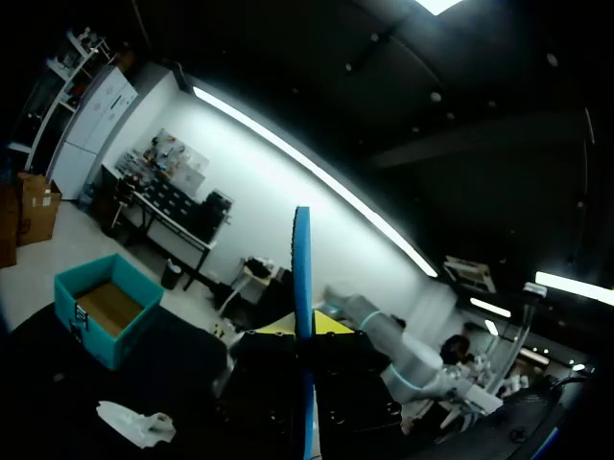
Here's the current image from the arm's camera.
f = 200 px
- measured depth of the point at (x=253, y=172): 3.0 m.
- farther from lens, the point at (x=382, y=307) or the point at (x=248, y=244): The point at (x=382, y=307).
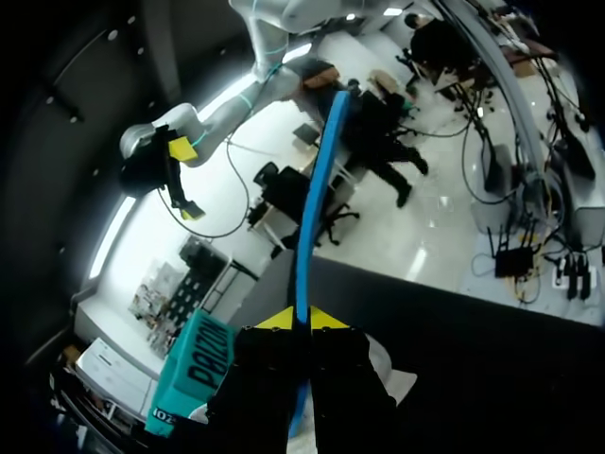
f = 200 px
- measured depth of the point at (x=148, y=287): 2.4 m.
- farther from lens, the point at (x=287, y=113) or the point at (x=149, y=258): The point at (x=287, y=113).
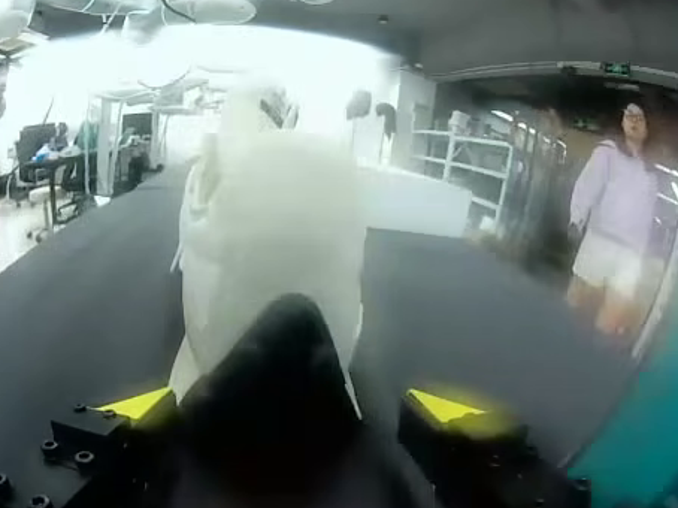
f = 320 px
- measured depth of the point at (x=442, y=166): 4.6 m.
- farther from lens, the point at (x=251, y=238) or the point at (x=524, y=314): The point at (x=524, y=314).
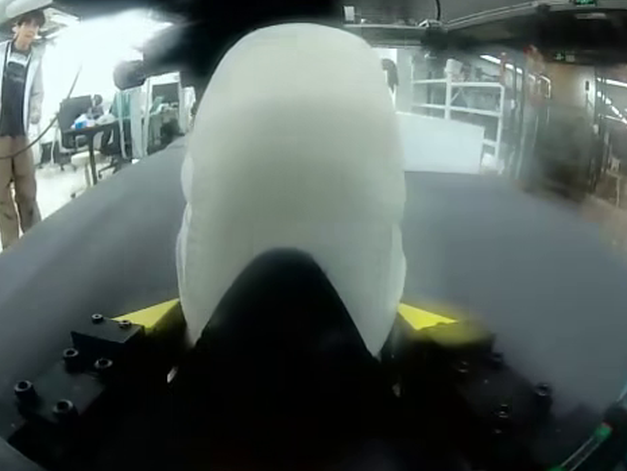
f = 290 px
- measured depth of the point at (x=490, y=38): 3.2 m.
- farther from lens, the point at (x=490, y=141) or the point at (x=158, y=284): The point at (x=490, y=141).
